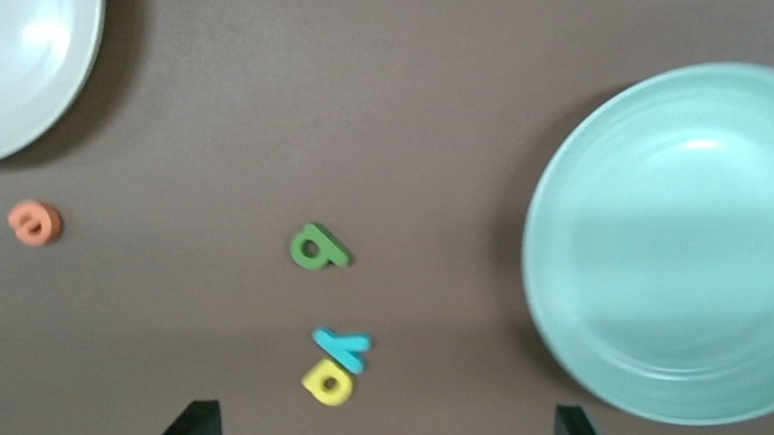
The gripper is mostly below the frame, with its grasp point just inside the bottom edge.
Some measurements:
> what's the side-to-side gap from the fingers to the green plate seen at x=711, y=243
0.174 metres right
> Which side would I find the cream plate seen at x=9, y=5 on relative to my fingers, left or right?
Left
> How far is the cream plate seen at x=9, y=5 beyond where the jaws currently end, along the gripper axis?
Approximately 0.183 metres
> In the camera's picture, would you move the gripper up or down to point at the green plate seen at x=711, y=243?
Up
> In the gripper's own coordinates, how far up or down is the cream plate seen at x=9, y=5 from its approach axis?
0.160 metres up
